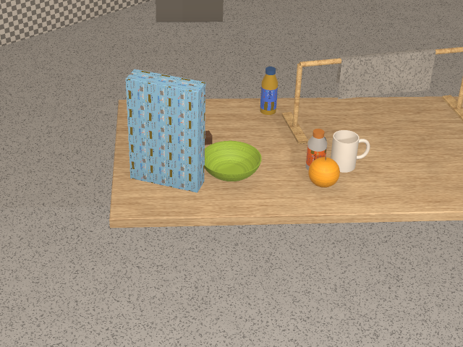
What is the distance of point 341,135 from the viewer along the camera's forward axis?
2.28 m

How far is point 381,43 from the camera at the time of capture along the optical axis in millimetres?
4775

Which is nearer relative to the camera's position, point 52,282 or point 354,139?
point 354,139

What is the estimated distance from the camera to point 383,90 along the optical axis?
242.6 cm

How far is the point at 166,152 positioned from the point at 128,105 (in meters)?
0.15

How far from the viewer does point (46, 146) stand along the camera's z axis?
3.80 metres

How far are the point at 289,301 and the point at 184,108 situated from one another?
119.8 cm

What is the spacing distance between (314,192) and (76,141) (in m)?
1.90

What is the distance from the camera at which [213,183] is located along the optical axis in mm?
2210

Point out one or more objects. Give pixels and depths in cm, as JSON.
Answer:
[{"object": "bowl", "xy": [231, 160], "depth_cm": 228.5}]

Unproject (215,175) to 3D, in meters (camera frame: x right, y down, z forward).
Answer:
(-0.042, 0.005, 2.177)

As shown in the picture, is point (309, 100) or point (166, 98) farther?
point (309, 100)

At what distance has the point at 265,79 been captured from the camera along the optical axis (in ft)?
8.04

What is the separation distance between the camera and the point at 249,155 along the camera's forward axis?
2.27 meters

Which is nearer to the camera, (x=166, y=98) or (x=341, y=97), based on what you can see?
(x=166, y=98)

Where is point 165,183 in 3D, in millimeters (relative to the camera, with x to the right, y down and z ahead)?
(-173, 26, 2188)

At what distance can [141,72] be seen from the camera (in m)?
2.07

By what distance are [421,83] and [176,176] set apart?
2.614 ft
